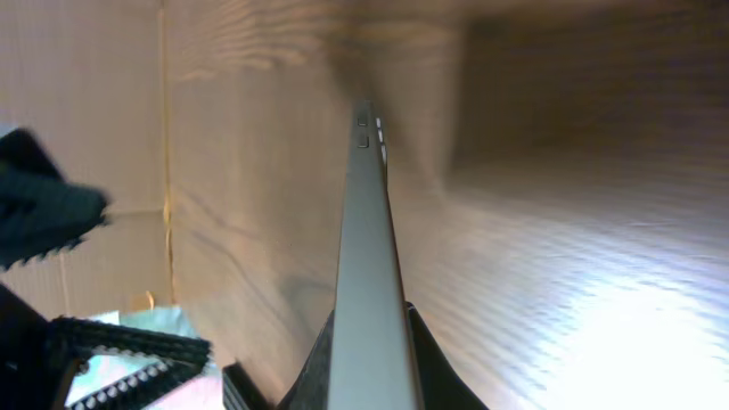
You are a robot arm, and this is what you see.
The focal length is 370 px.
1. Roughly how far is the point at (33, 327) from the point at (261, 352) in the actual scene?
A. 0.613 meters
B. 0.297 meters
B
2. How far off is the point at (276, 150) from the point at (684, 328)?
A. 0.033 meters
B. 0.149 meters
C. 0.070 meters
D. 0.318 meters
D
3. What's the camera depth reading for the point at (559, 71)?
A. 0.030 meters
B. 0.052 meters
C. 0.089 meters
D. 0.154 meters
D
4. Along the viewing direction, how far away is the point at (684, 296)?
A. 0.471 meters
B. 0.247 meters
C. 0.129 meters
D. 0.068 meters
C
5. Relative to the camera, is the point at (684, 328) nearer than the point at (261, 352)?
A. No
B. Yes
B
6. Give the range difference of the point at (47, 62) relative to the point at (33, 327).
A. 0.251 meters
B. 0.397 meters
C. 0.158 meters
B
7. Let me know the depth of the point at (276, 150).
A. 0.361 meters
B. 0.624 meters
A
